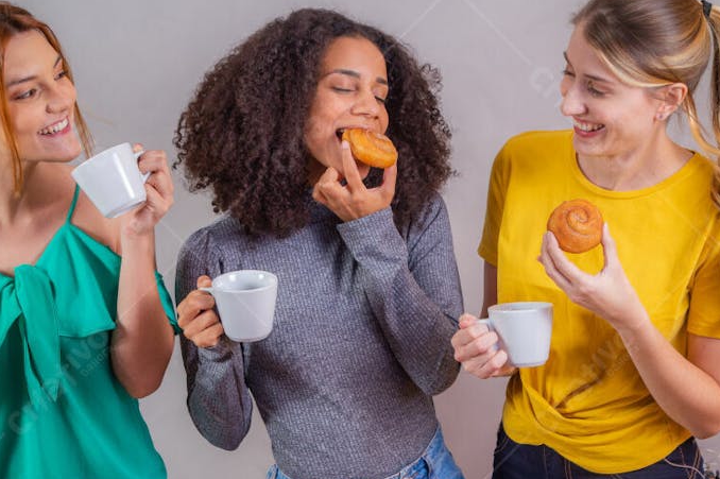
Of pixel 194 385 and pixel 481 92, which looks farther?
pixel 481 92

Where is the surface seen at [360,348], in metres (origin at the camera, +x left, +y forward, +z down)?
(0.00, 1.80, 0.22)

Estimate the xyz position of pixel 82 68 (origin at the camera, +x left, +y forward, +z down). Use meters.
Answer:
(0.82, 2.67, -0.50)

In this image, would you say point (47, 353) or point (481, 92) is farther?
point (481, 92)

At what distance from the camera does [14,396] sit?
179 cm

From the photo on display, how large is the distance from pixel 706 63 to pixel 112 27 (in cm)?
166

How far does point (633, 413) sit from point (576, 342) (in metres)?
0.17

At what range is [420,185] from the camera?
6.38ft

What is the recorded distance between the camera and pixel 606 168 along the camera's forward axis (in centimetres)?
181

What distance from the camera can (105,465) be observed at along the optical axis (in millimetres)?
1783

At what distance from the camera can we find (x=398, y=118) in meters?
2.03

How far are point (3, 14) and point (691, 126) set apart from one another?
1.32m

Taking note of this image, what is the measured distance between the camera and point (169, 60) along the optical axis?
8.84ft

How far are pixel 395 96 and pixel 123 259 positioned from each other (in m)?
0.70

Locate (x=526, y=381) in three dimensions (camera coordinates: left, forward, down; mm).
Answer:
(-334, 1858, 287)

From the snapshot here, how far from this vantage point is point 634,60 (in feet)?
5.53

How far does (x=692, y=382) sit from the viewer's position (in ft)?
5.56

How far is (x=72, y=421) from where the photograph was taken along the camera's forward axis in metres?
1.80

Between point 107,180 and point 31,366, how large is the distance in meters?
0.44

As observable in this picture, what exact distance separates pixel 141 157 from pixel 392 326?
1.87 feet

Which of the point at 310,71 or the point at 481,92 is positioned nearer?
the point at 310,71
